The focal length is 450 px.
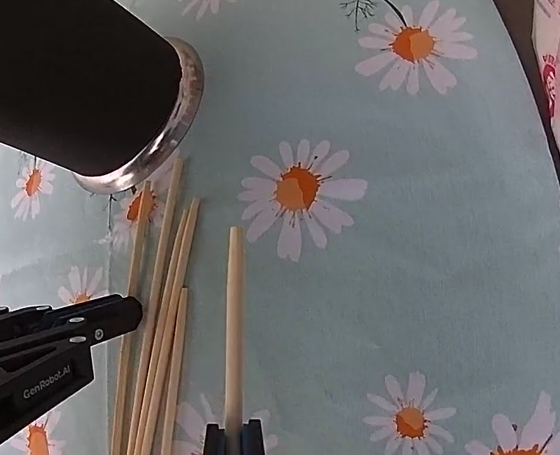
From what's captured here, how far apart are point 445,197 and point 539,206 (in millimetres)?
41

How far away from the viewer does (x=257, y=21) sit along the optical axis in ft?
0.86

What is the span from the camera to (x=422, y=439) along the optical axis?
15.9cm

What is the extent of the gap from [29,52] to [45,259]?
16.6cm

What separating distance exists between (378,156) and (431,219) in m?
0.04

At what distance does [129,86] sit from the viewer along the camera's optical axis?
228 mm

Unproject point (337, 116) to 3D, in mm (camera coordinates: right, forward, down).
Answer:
(29, 218, -55)

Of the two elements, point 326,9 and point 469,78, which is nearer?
point 469,78

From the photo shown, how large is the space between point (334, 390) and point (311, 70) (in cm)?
16.1

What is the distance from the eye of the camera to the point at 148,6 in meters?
0.32

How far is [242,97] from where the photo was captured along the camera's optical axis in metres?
0.25

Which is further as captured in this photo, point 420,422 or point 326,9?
point 326,9

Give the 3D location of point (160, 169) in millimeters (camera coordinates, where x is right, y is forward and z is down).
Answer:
(-69, 261, -36)

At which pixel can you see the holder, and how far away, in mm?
(43,59), 182 mm

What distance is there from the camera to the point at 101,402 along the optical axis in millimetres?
234

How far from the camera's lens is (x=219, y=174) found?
24.0 cm

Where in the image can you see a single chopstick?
[234, 317]

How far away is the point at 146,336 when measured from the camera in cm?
23.0

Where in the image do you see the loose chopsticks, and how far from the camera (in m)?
(172, 339), 0.222 m

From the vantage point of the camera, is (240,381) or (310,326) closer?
(240,381)
